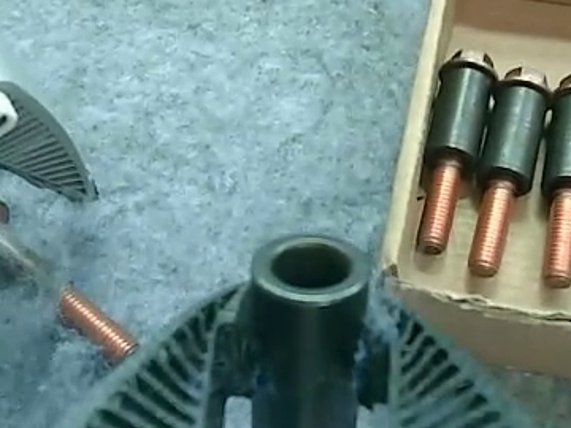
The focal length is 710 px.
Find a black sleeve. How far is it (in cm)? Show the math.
Position in the image: (303, 336)
Endpoints: (255, 346), (358, 356)
Apparent size = sqrt((358 - 255)**2 + (356 - 346)**2) = 103 px
True size ~ 1.7 cm
Distance from the camera = focal length * true size / apparent size = 710 * 1.7 / 103 = 11.7 cm
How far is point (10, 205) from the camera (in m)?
0.24
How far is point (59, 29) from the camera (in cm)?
27.9
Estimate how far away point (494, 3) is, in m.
0.28
